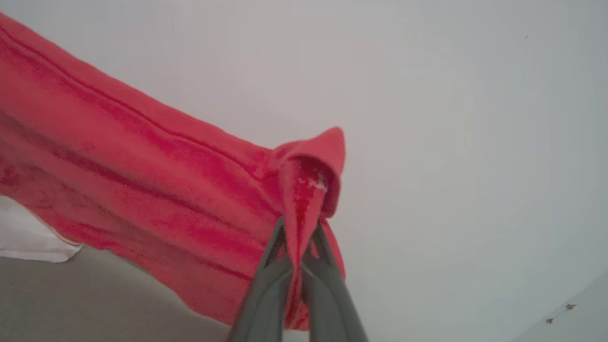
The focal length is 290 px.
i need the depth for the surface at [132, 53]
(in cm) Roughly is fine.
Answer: 31
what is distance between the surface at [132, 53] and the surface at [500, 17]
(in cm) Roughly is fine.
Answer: 38
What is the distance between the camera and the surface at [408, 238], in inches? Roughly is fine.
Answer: 14
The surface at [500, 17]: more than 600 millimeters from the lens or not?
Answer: no
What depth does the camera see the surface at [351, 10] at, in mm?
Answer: 269
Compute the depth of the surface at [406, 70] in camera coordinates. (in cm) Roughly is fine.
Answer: 28
